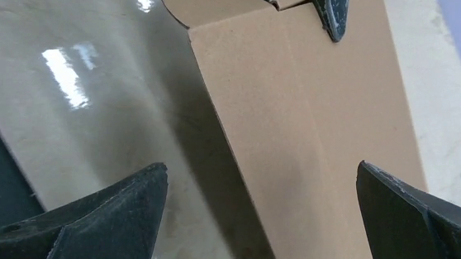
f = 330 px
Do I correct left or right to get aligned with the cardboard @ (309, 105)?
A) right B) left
A) right
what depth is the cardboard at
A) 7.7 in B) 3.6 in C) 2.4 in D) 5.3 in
A) 7.7 in
